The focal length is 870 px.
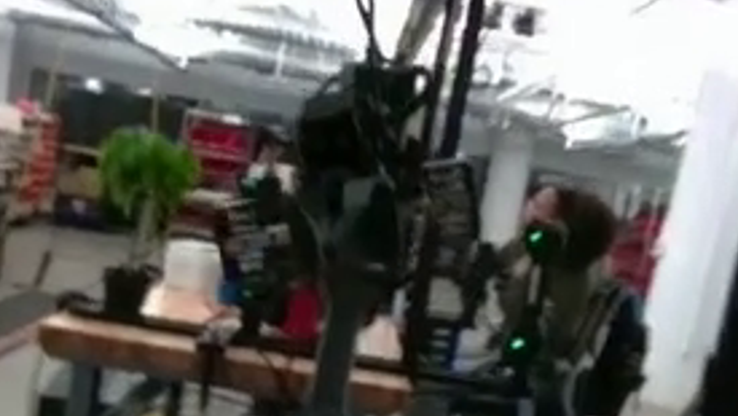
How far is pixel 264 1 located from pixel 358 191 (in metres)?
5.349

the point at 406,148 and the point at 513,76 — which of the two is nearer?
the point at 406,148

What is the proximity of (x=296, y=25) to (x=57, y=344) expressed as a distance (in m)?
4.210

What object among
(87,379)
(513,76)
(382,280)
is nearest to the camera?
(382,280)

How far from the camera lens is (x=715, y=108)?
16.460 ft

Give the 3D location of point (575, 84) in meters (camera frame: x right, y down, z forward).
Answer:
(1.339, -0.781, 5.717)

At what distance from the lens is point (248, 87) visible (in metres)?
5.932

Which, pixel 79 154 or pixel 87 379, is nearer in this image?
pixel 87 379

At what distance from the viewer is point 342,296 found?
635 mm

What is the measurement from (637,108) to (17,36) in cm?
409.8

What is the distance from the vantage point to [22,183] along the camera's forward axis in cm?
604.3

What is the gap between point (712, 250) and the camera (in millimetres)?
4977

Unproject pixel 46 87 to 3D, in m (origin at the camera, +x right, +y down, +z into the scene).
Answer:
(-2.153, -0.790, 6.052)

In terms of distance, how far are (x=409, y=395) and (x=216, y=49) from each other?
4430 mm

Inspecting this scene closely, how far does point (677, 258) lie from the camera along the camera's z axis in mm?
5018

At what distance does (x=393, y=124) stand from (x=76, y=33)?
580.7 cm

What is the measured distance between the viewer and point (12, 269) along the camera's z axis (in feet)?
20.486

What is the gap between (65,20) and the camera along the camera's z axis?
6021 mm

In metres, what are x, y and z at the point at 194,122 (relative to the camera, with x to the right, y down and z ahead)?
(-1.147, -0.550, 5.929)

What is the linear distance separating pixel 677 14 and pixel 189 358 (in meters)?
4.557

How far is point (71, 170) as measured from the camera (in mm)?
6073

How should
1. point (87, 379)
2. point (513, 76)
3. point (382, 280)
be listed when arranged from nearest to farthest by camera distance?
point (382, 280)
point (87, 379)
point (513, 76)
